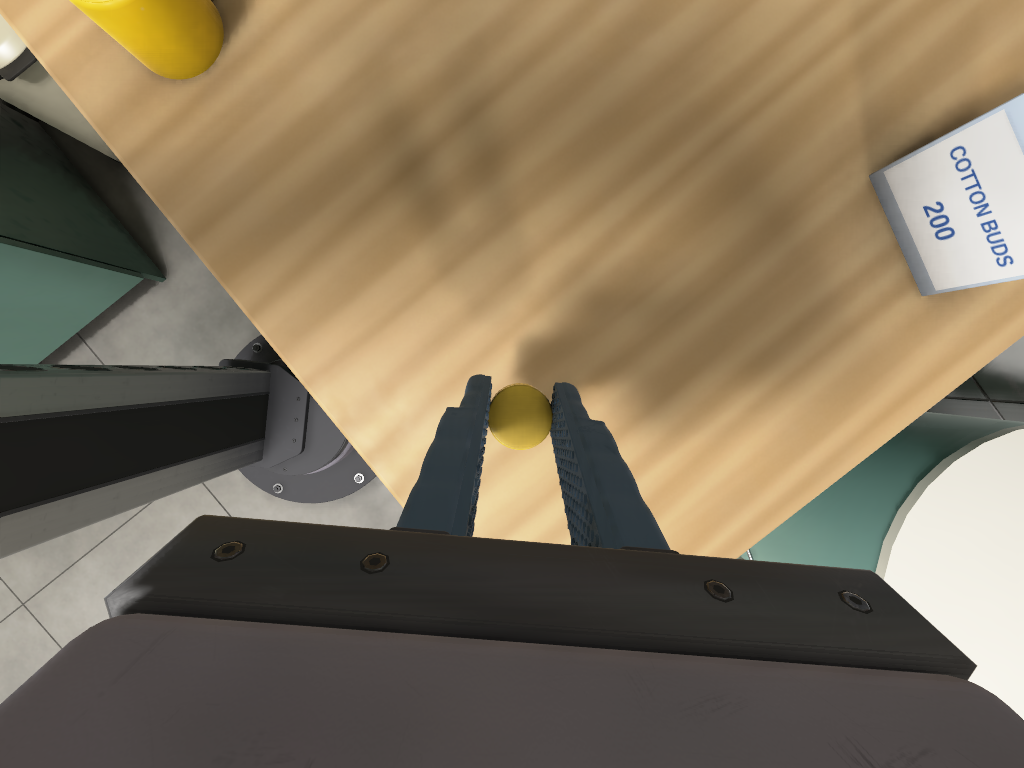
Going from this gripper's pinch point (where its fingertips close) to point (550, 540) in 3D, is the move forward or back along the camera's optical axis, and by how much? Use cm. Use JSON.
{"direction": "forward", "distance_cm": 5.5}

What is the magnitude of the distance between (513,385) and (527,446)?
30mm

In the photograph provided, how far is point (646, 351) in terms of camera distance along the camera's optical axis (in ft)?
0.85

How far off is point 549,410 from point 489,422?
0.03 metres

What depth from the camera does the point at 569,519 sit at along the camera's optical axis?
13.5 cm

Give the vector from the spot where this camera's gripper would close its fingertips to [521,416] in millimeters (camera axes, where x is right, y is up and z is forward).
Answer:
(0, -7, -13)

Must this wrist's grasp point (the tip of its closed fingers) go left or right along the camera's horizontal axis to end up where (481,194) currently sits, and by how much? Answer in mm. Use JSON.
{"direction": "left", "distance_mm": 24}

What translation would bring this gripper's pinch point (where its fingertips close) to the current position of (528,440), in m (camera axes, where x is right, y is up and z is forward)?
(0.003, -0.019, -0.012)

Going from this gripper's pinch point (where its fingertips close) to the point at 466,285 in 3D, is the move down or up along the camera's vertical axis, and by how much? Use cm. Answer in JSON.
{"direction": "up", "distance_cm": 7.1}

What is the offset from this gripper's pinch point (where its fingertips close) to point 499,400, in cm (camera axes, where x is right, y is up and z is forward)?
(-1.0, 0.1, -1.3)

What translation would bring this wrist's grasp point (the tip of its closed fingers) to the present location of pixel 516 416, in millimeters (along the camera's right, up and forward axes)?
(-2, -7, -13)

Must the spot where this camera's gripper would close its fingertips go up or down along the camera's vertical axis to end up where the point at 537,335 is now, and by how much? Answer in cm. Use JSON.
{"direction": "up", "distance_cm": 3.9}

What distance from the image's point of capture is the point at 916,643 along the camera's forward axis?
63mm

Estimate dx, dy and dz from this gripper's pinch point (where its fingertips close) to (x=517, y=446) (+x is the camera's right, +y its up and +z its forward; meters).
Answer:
(-0.002, -0.022, -0.012)

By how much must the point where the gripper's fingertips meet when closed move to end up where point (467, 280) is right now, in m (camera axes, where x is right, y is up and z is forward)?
(-0.033, 0.074, 0.048)

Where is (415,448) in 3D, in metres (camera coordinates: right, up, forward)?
(-0.062, -0.041, 0.260)

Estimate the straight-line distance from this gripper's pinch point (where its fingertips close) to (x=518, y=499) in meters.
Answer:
0.09

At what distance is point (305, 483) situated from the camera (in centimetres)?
107.5

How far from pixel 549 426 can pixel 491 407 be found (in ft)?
0.10

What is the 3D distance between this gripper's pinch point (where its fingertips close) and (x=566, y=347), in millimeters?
67
